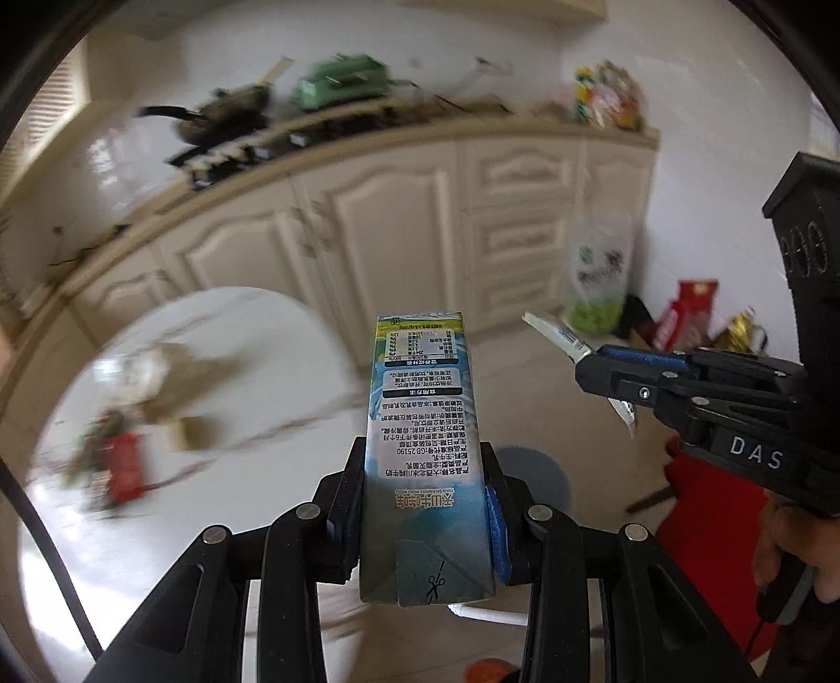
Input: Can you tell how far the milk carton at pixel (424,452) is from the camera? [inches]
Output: Estimated at 3.9 inches.
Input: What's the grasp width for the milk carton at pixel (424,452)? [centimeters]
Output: About 3.6 centimeters across.
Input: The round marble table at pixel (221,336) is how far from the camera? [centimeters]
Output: Roughly 34.0 centimeters.
